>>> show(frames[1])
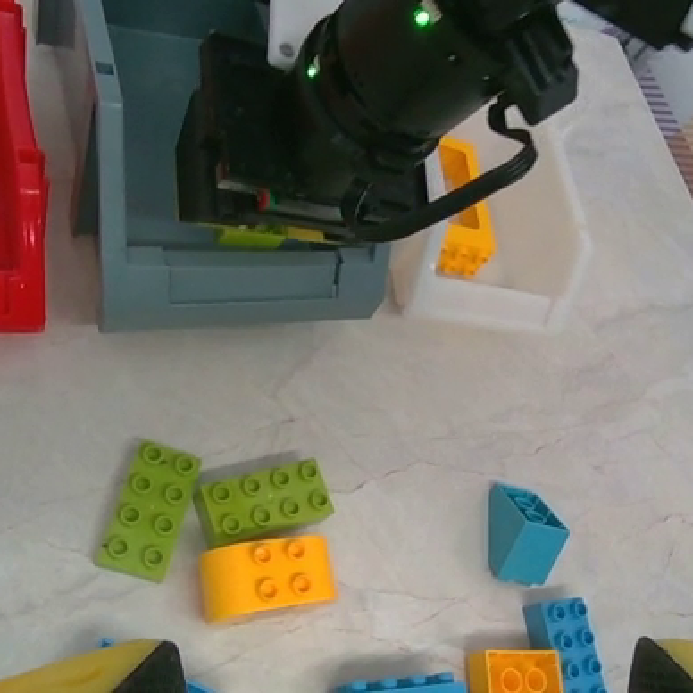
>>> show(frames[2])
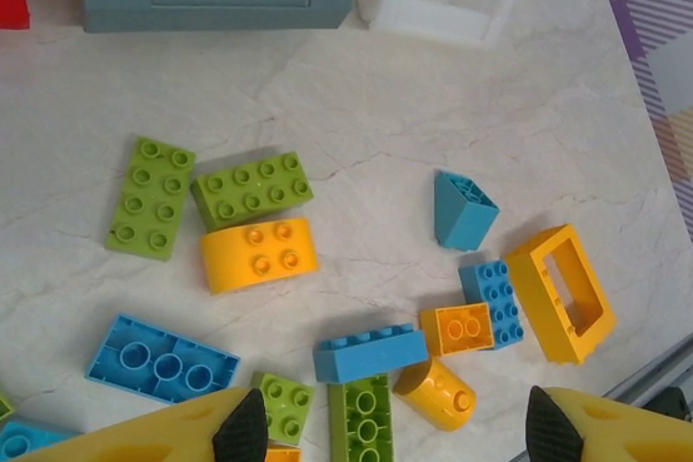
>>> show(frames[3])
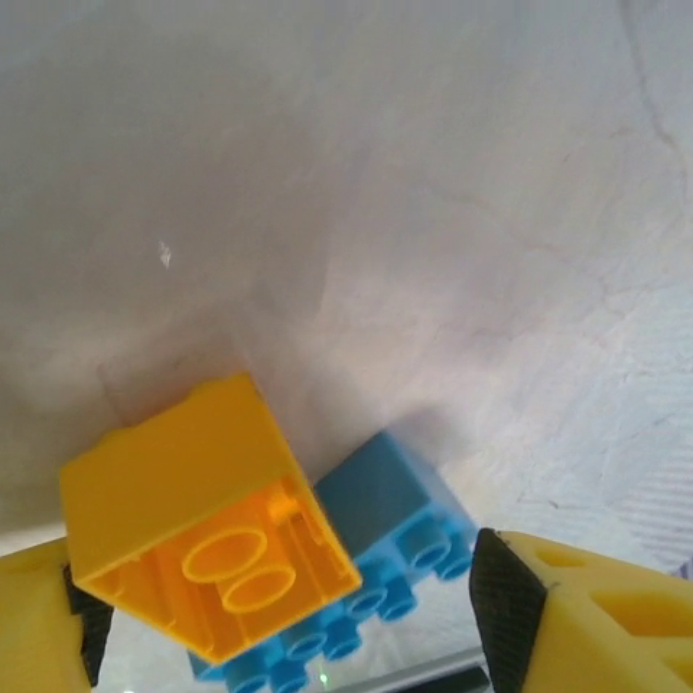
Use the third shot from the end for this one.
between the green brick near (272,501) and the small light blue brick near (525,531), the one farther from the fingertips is the small light blue brick.
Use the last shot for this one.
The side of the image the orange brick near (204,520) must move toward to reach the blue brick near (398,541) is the right.
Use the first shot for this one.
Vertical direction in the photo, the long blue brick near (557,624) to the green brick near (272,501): up.
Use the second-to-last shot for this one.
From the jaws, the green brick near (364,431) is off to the left as seen in the photo.
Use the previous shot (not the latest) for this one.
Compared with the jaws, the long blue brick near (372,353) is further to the left in the image.
